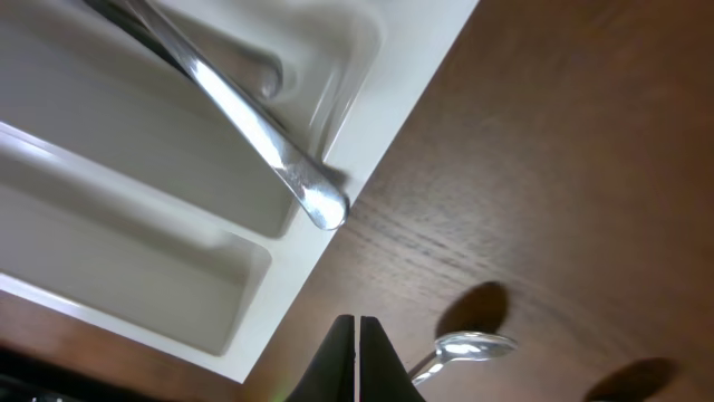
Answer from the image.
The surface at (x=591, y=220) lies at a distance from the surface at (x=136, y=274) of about 256 millimetres.
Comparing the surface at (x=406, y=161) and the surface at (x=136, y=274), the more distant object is the surface at (x=136, y=274).
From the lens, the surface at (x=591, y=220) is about 184 millimetres away.
